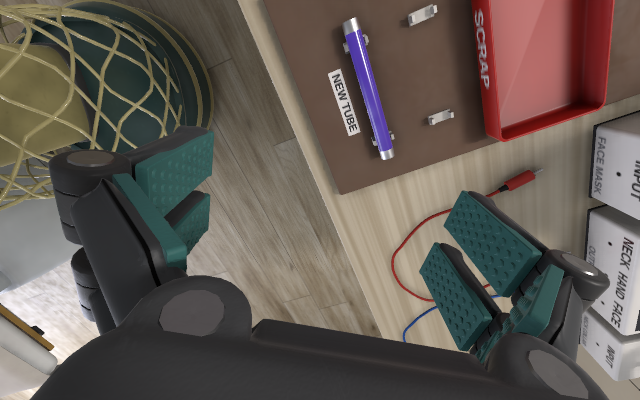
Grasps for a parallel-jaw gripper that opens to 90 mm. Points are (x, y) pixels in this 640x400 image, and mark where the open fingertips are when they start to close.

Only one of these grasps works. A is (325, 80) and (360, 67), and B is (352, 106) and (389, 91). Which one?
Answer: B

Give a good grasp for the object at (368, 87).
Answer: [[352, 101], [386, 88]]

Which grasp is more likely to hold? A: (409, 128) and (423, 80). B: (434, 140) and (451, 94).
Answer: B

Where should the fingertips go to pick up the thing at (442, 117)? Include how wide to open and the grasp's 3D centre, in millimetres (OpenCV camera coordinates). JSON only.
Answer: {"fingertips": [[413, 126], [465, 106]], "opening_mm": 56, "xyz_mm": [131, -92, 295]}

